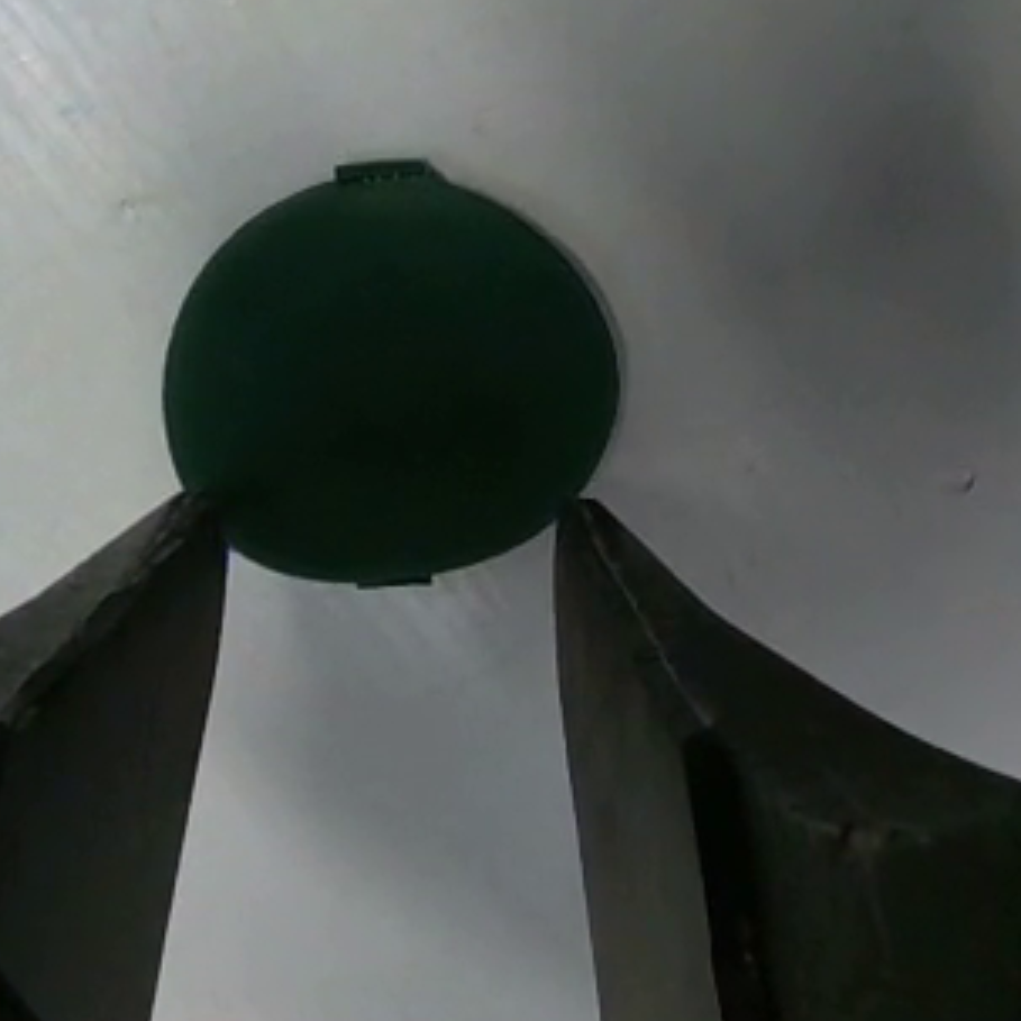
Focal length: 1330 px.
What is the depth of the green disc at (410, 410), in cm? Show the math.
Actual size ≈ 5.1 cm
Edges: (235, 235), (533, 533)
Size in pixels = sqrt((533 - 235)^2 + (533 - 235)^2) = 421 px
Distance from the camera = focal length * actual size / size in pixels = 1330 * 5.1 / 421 = 16.1 cm
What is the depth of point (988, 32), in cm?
13.5
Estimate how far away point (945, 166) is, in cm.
14.2
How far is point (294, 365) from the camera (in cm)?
15.5
